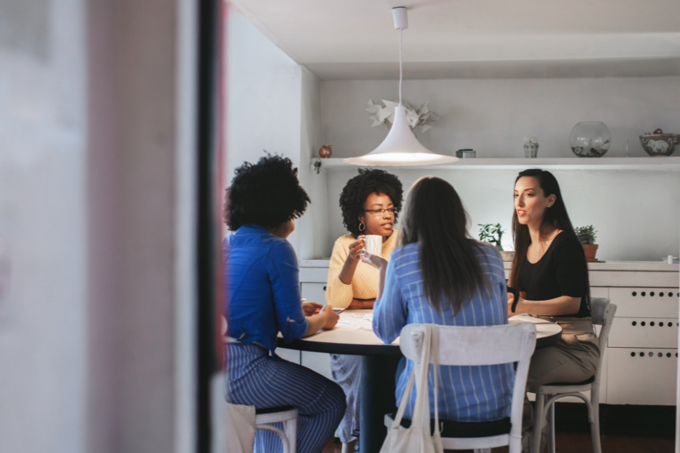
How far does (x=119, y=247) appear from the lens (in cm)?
39

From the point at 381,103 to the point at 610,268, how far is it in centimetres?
205

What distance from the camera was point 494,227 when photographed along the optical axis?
415cm

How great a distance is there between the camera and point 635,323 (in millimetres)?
3358

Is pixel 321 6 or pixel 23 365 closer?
pixel 23 365

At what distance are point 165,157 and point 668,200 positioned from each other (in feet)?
14.3

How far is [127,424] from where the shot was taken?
38 centimetres

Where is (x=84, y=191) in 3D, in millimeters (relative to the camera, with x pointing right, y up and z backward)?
(-167, 23, -379)

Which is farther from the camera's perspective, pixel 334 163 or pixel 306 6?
pixel 334 163

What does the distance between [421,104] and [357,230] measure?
154cm

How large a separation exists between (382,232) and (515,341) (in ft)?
4.77

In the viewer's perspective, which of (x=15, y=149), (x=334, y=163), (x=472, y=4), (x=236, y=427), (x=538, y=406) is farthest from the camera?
(x=334, y=163)

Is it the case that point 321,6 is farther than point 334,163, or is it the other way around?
point 334,163

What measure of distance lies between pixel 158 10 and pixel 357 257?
215 centimetres

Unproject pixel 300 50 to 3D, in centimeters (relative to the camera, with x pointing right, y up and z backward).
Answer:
(-24, 112, -365)

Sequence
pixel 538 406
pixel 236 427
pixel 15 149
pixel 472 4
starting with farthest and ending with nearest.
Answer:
pixel 472 4, pixel 538 406, pixel 236 427, pixel 15 149

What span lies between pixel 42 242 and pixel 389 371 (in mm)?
1813

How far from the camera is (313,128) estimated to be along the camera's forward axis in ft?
13.8

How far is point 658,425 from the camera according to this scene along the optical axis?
10.4 feet

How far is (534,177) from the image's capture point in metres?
2.60

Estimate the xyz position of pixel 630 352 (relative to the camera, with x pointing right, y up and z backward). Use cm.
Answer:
(179, -77, -336)

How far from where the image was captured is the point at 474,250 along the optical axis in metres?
1.74

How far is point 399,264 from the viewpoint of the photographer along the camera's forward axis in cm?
177
